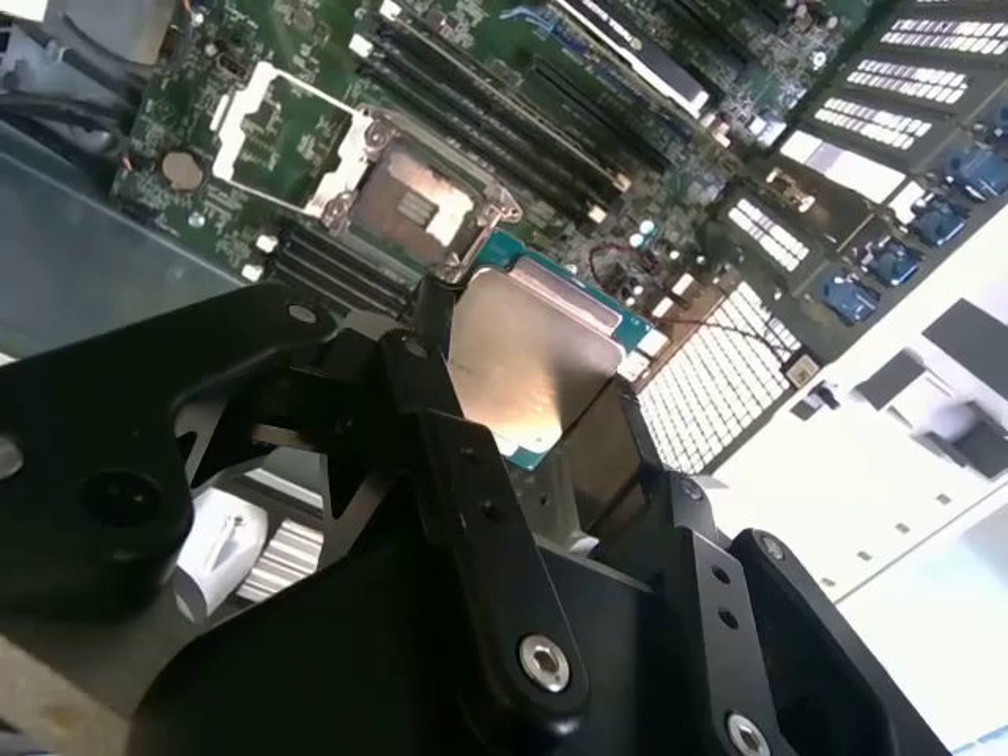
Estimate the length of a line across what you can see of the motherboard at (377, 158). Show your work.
Real span ≈ 33.8 cm
Opposite edges: (125, 158), (750, 158)
Span in pixels = 750 - 125 = 625 px
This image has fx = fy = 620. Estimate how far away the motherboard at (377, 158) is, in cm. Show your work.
Distance = focal length × real span / span in pixels = 620 × 33.8 / 625 = 33.5 cm
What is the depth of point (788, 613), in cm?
10.1
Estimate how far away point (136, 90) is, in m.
0.328
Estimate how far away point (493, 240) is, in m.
0.135
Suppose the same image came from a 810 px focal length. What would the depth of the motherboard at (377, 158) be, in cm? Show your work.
Distance = focal length × real span / span in pixels = 810 × 33.8 / 625 = 43.8 cm
